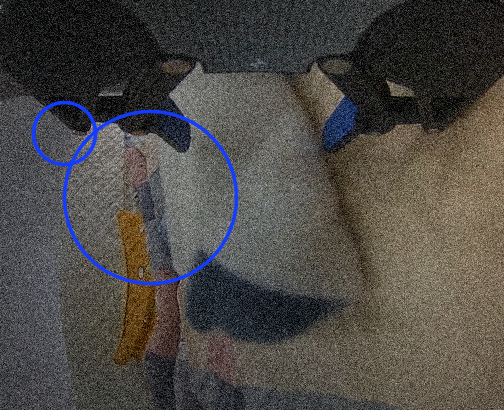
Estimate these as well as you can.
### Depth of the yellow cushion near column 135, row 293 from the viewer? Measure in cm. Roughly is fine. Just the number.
97

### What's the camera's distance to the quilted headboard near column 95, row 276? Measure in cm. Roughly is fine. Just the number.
105

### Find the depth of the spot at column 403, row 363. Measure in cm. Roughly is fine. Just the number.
12

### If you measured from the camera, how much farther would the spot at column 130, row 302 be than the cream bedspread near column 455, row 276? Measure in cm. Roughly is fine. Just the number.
87

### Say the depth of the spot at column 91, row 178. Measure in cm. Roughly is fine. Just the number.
122

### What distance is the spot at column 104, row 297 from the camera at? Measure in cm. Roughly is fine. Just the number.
103

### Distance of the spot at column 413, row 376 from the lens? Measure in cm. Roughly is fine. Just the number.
11

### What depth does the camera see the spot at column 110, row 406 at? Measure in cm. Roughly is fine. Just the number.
83

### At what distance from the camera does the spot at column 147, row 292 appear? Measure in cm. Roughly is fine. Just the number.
92

